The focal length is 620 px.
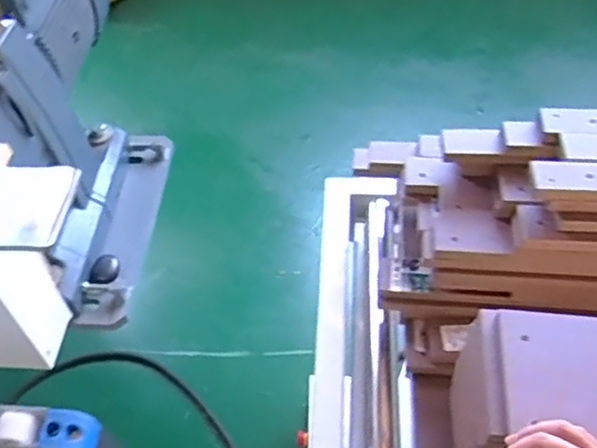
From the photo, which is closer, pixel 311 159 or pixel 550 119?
pixel 550 119

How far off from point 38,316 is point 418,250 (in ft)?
1.825

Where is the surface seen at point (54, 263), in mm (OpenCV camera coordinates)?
(-422, 68, 1053)

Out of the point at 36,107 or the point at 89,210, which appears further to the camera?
the point at 89,210

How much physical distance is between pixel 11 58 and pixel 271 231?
1.199 m

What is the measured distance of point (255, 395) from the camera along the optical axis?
1598 mm

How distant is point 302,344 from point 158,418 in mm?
435

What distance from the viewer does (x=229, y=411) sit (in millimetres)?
1560

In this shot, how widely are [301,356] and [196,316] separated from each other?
0.312 m

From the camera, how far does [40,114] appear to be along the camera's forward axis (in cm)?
100.8

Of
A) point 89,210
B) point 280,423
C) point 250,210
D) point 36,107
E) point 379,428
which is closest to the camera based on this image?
point 379,428

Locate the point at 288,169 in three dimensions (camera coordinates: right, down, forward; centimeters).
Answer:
(-3.6, -18.7, 217.9)

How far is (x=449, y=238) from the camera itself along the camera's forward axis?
83.0 centimetres

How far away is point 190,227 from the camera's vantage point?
198.0 cm

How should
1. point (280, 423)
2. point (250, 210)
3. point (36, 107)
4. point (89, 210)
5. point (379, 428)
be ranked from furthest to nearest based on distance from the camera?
point (250, 210) → point (280, 423) → point (89, 210) → point (36, 107) → point (379, 428)

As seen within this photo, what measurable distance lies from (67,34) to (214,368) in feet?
2.907

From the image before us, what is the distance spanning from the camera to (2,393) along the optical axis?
1.366 meters

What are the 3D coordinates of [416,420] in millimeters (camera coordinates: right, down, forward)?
(165, 276, 869)

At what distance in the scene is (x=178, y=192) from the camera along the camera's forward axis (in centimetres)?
206.2

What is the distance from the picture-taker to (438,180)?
91.1 centimetres

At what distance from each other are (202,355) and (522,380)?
1.111m

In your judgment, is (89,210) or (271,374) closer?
(89,210)

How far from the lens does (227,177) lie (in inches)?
86.62
